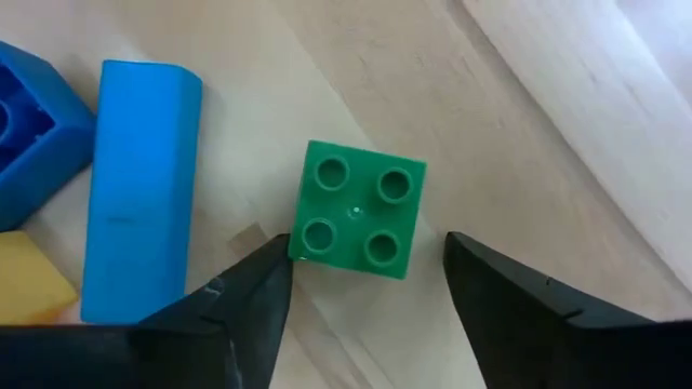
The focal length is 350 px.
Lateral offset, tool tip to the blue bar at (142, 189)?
6.1cm left, approximately.
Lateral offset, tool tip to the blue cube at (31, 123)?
9.0cm left, approximately.
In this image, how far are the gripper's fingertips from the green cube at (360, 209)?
My estimate: 3.3cm.
